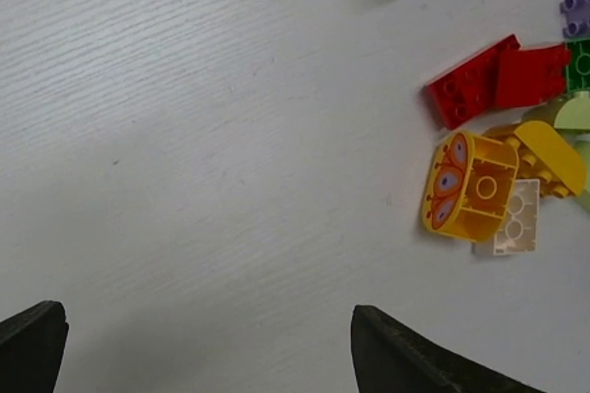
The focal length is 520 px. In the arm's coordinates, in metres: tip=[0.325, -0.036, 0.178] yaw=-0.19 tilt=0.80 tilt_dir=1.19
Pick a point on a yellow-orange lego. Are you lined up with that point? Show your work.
Yellow-orange lego: at (475, 170)
Spot straight below the gripper: (163, 258)
Offset right in the image: about 0.181 m
Offset up in the image: about 0.053 m
Image right, in the arm's axes = (cos(yaw), sin(yaw)) = (cos(-0.19), sin(-0.19)) = (0.982, -0.189)
Image up, in the arm's axes = (-sin(yaw), cos(yaw)) = (0.189, 0.982)
Move = offset right * image right + offset up * image up = 0.181 * (0.982, -0.189) + 0.053 * (0.189, 0.982) = (0.188, 0.018) m
Goal = tip + move = (0.325, -0.036) + (0.188, 0.018) = (0.513, -0.018) m
Distance to move = sqrt(0.188^2 + 0.018^2) = 0.189 m
Lined up (within 0.02 m)? 0.189 >= 0.02, so no
